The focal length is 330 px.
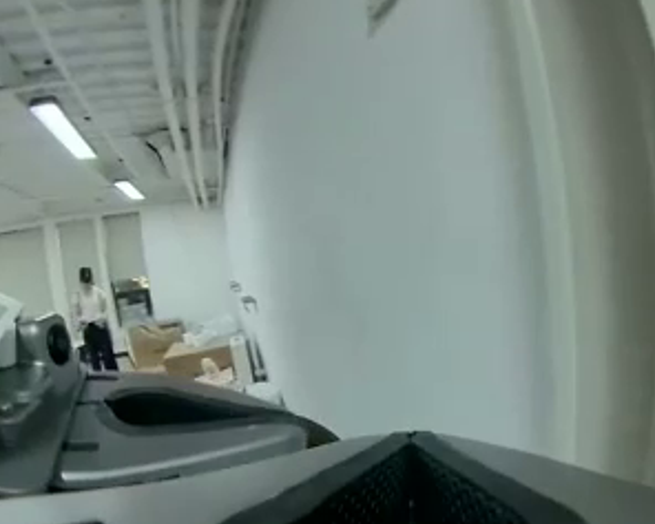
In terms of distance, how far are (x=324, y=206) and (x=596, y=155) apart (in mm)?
654

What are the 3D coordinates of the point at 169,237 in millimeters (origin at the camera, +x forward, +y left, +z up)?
(5069, 2408, 368)

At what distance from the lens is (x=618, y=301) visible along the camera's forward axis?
16.9 cm

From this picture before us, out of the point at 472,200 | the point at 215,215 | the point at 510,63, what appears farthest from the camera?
the point at 215,215

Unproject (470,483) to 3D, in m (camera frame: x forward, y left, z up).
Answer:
(0.070, -0.034, -0.057)

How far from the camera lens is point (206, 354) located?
3017mm

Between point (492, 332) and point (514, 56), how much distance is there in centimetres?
27.8

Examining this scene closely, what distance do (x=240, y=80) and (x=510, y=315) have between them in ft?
7.190

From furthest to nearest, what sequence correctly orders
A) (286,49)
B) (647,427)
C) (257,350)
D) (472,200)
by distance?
(257,350), (286,49), (472,200), (647,427)

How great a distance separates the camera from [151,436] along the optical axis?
0.123 metres

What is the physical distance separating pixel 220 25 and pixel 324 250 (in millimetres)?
1387

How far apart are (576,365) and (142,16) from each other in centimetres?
249.1

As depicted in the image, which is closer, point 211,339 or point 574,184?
point 574,184

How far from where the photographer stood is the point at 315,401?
1.257 m

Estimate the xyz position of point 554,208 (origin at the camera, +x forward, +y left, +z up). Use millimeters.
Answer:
(218, -173, 44)

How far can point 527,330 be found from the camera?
10.75 inches

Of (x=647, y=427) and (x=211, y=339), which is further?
(x=211, y=339)

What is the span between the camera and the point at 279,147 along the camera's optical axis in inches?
46.08

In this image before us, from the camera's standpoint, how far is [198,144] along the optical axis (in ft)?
9.969

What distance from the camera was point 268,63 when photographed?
124.0 centimetres

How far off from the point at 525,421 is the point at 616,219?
229 mm

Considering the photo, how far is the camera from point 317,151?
800 mm

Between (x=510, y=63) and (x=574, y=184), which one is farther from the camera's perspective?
(x=510, y=63)
